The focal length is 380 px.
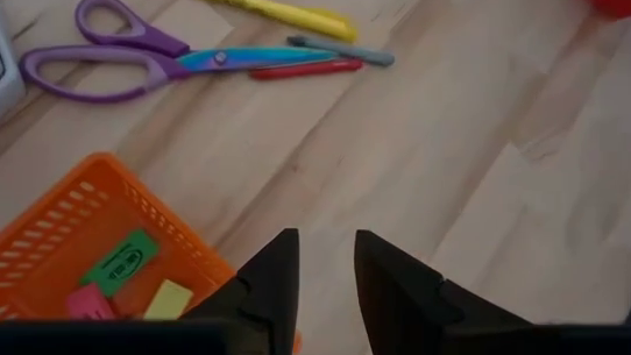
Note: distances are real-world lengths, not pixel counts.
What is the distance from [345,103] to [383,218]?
0.10 metres

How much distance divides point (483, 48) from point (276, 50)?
7.70 inches

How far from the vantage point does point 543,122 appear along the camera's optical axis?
0.36 m

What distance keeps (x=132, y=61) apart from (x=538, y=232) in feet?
1.18

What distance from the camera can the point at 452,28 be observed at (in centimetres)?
34.0

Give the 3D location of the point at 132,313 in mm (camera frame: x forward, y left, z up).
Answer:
(230, 116, -86)

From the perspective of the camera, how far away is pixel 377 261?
8.3 centimetres

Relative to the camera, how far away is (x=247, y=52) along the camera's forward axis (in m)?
0.27

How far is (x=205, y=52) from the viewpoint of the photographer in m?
0.26

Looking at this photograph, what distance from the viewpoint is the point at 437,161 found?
319 millimetres

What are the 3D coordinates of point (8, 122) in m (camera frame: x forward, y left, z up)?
(0.223, 0.191, 0.034)

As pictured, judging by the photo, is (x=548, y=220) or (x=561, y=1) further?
(x=561, y=1)

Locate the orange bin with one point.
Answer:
(62, 220)

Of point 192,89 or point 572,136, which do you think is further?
point 572,136

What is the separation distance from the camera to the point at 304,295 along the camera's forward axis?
270 millimetres

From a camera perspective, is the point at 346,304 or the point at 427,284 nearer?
the point at 427,284

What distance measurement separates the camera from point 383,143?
0.30 m

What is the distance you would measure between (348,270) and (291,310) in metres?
0.20
